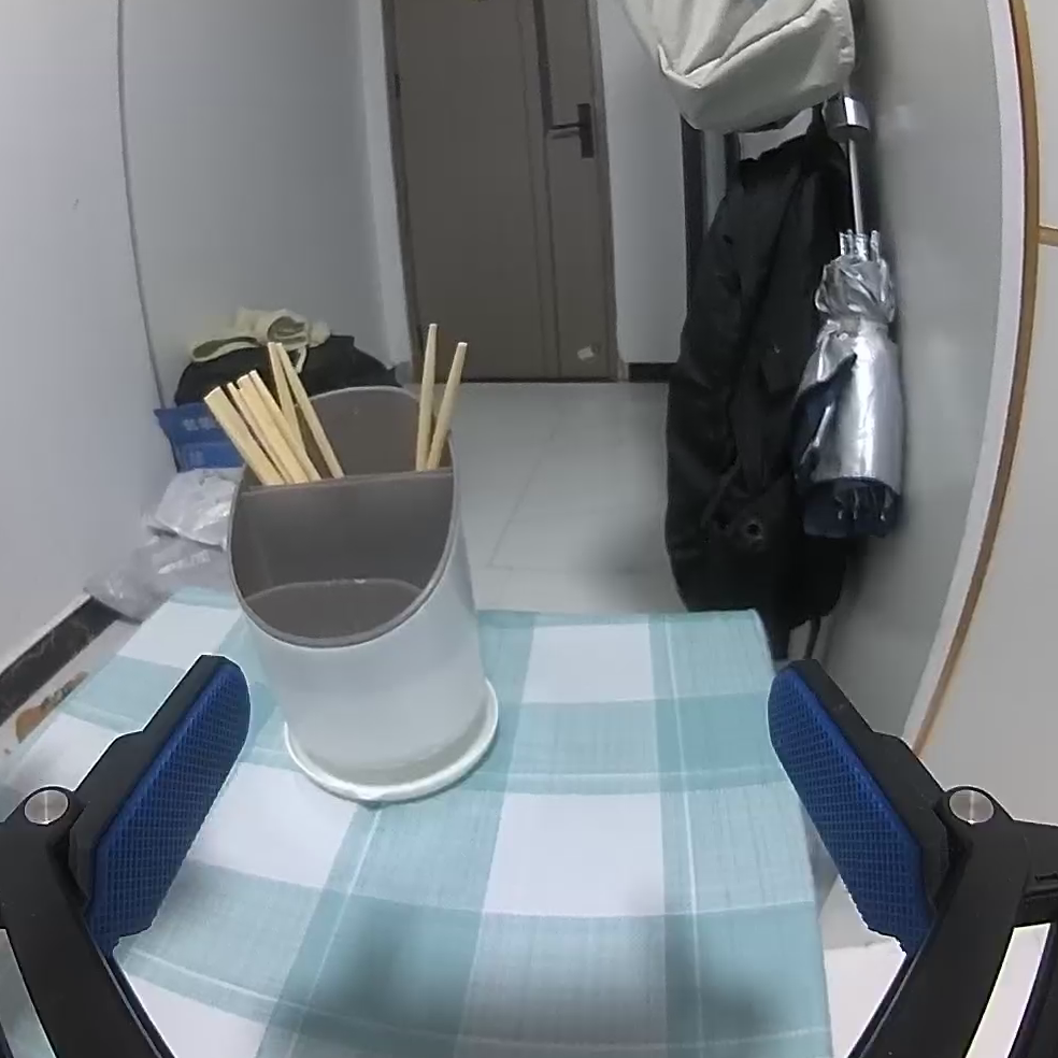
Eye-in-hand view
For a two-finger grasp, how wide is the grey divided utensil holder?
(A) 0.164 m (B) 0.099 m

B

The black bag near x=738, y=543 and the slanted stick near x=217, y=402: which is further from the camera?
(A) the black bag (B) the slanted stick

A

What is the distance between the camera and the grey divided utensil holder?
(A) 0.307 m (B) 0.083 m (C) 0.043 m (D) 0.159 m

A

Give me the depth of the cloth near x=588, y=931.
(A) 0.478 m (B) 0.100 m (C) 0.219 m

C

